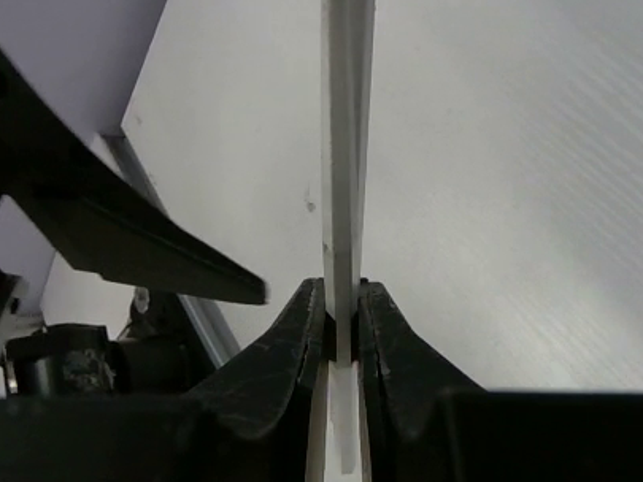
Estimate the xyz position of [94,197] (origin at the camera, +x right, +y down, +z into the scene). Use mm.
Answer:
(-69, -14, 193)

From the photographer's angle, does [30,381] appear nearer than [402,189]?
No

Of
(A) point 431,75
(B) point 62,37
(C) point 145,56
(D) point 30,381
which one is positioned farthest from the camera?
(C) point 145,56

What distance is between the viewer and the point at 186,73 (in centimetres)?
55.3

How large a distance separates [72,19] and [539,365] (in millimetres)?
526

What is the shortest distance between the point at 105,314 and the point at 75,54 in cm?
27.0

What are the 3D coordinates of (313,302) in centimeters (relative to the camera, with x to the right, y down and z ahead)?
(-0.2, 1.2, 12.6)

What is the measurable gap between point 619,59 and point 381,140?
147 millimetres

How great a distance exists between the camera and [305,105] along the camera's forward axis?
43.1 cm

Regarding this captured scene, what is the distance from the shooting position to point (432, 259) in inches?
13.86

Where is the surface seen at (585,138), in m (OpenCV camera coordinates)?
(0.122, -0.048, 0.284)

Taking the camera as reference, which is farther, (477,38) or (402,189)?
(402,189)

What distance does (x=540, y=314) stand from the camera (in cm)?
30.3

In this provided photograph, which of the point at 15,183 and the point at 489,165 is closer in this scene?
the point at 15,183

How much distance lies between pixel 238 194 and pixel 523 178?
0.25m

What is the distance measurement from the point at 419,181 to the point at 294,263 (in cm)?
12.4

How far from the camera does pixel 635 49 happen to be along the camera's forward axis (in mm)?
265

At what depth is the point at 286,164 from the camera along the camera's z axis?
0.45m

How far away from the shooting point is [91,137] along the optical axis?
0.70 meters

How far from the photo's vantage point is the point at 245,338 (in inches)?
19.32

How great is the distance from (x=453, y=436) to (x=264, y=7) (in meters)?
0.47

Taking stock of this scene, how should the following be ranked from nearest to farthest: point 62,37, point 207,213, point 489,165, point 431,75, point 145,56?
point 489,165
point 431,75
point 207,213
point 62,37
point 145,56

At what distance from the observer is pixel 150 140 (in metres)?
0.61
